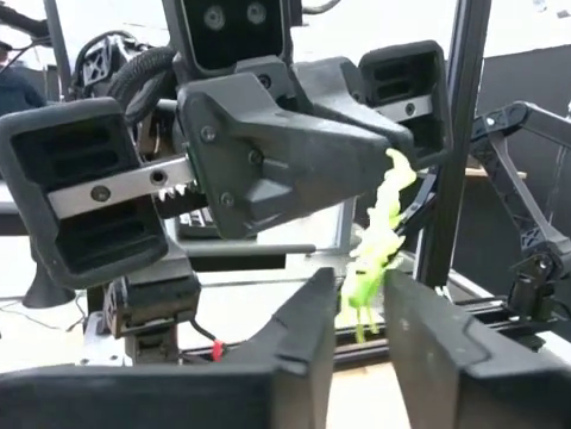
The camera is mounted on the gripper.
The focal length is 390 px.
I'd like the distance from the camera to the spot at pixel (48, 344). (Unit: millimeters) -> It's about 529 millimeters away.
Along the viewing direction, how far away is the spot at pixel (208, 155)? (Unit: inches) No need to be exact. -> Approximately 5 inches.
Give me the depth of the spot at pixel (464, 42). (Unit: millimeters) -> Approximately 435 millimeters.
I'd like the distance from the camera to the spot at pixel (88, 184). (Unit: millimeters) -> Maybe 137 millimeters.
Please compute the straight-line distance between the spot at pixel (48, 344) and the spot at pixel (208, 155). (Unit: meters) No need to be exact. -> They're about 0.52 meters apart.
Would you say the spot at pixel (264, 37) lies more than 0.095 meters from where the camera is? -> Yes
